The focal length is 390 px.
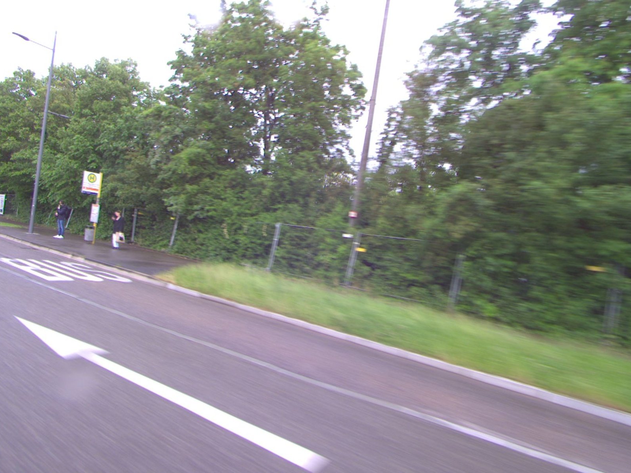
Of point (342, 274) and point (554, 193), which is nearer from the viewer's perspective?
point (554, 193)

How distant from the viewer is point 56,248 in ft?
49.5

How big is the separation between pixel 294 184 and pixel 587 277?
1106 cm

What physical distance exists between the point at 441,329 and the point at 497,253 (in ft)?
13.5

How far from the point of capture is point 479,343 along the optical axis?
20.9 ft

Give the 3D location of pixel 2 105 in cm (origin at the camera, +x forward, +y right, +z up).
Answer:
(2801, -2275, 914)

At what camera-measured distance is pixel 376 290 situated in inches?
482

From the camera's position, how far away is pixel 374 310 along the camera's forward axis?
7784 millimetres

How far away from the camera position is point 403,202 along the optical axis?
14.2m

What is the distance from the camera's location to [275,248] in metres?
15.4

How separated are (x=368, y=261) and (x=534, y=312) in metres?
5.02

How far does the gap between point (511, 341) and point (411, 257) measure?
5.51 meters

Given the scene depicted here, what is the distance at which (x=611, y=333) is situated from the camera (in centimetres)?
981

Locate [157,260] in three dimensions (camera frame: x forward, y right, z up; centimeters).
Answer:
(1536, -630, -92)

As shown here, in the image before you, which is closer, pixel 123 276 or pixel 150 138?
pixel 123 276

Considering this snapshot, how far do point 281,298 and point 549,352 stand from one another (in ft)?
16.9

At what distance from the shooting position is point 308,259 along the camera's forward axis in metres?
17.8

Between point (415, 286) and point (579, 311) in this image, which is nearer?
point (579, 311)

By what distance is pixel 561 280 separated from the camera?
960 cm

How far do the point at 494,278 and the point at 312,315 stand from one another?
19.4ft

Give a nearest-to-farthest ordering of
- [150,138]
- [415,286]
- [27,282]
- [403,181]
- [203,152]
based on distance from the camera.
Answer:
[27,282] → [415,286] → [403,181] → [203,152] → [150,138]

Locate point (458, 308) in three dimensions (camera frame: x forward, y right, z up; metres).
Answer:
(10.78, 3.94, -1.92)

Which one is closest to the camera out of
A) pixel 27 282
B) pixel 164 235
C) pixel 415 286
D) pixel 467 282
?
pixel 27 282
